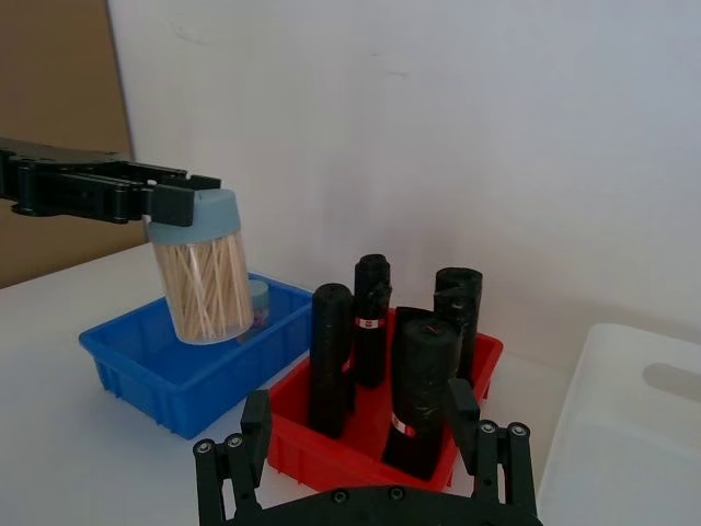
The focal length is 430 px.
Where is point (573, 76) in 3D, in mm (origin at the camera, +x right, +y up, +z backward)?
(236, 197, -450)

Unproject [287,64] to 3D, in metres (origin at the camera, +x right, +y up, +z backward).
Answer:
(-0.089, 0.290, -0.624)

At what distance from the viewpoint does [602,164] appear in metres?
0.463

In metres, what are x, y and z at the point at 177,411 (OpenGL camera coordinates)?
(-0.168, -0.146, -0.422)

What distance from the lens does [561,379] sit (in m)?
0.544

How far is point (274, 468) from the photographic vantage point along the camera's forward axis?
41.3cm

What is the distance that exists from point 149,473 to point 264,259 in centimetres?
44.1

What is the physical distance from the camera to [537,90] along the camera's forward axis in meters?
0.472

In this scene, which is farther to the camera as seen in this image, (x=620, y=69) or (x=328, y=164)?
(x=328, y=164)

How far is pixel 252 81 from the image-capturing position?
2.185ft

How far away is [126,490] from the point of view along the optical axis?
1.273 feet

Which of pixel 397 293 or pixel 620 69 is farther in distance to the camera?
pixel 397 293

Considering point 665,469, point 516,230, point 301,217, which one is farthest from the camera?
point 301,217

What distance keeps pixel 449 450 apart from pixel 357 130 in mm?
430

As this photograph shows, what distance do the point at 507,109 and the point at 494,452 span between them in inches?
17.79

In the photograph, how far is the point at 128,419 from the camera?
463 millimetres

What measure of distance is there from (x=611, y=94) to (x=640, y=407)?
0.326m

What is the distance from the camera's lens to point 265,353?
50.5cm

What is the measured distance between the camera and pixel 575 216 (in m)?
0.495

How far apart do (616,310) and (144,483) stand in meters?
0.537

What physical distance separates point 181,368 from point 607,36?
1.980 feet

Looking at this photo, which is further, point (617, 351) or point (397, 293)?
point (397, 293)

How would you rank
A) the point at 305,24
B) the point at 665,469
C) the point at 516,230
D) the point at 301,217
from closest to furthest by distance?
the point at 665,469 → the point at 516,230 → the point at 305,24 → the point at 301,217
